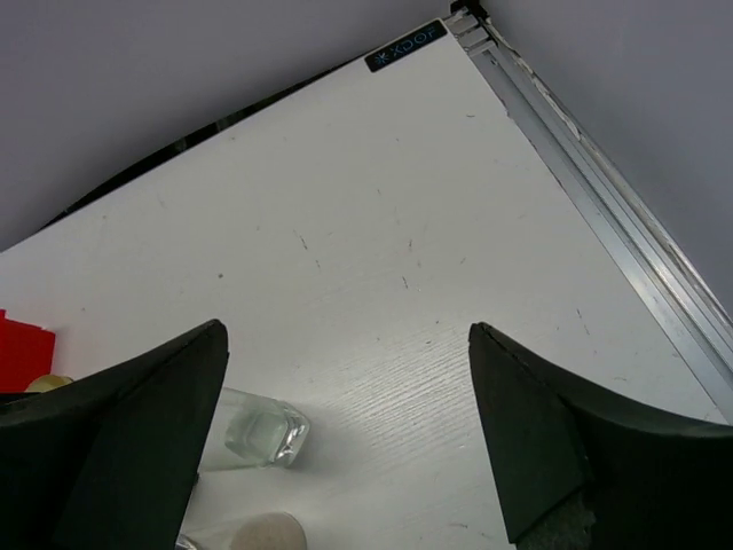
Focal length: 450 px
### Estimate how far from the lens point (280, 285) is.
51.2 centimetres.

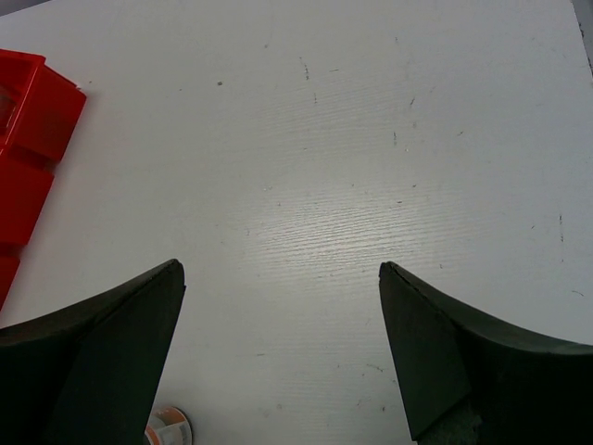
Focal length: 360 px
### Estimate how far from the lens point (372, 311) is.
35.0 centimetres.

